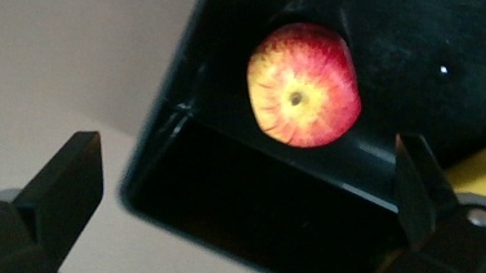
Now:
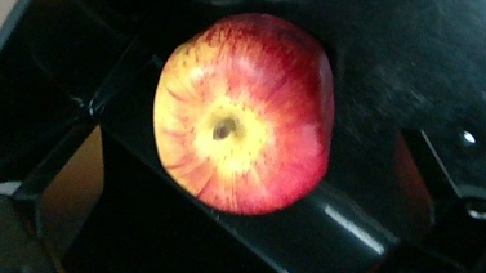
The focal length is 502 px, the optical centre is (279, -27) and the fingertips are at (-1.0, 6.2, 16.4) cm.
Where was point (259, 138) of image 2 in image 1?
[318, 98]
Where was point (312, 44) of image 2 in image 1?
[333, 34]
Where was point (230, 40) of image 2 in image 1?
[288, 46]
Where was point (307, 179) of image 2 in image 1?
[352, 115]
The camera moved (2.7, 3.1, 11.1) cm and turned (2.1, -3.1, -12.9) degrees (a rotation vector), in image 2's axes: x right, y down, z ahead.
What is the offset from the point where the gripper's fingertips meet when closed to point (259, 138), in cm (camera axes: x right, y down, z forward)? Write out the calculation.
Same point in image 1: (318, 98)
Lens distortion: small
Without the rotation = (318, 98) rotated by (-2.1, 3.1, 12.9) degrees = (314, 127)
Disparity in x = 314 − 259 = 55 px
Pixels from centre = 314 − 279 = 35 px
Depth = (focal length × move right − pixels from centre × move ahead) ÷ disparity = (502 × 2.7 − 35 × 11.1) ÷ 55 = (1355.4 − 388.5) ÷ 55 = 966.9 ÷ 55 = 17.6 cm
Right of the camera = (x − centre x) × depth ÷ focal length = (259 − 279) × 17.6 ÷ 502 = -0.7 cm
Down from the camera = (y − centre y) × depth ÷ focal length = (138 − (-27)) × 17.6 ÷ 502 = 5.8 cm
Offset = (right, down, depth) − fingertips = (-0.7, 5.8, 17.6) − (-1.0, 6.2, 16.4) = (0.3, -0.4, 1.2) cm
Between the fingers? maybe
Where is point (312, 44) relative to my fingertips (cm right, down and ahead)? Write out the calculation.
Same point in image 1: (333, 34)
Lens distortion: small
Without the rotation = (333, 34) rotated by (-2.1, 3.1, 12.9) degrees = (344, 67)
Disparity in x = 344 − 312 = 32 px
Pixels from centre = 344 − 279 = 65 px
Depth = (focal length × move right − pixels from centre × move ahead) ÷ disparity = (502 × 2.7 − 65 × 11.1) ÷ 32 = (1355.4 − 721.5) ÷ 32 = 633.9 ÷ 32 = 19.8 cm
Right of the camera = (x − centre x) × depth ÷ focal length = (312 − 279) × 19.8 ÷ 502 = 1.3 cm
Down from the camera = (y − centre y) × depth ÷ focal length = (44 − (-27)) × 19.8 ÷ 502 = 2.8 cm
Offset = (right, down, depth) − fingertips = (1.3, 2.8, 19.8) − (-1.0, 6.2, 16.4) = (2.3, -3.4, 3.4) cm
Between the fingers? no
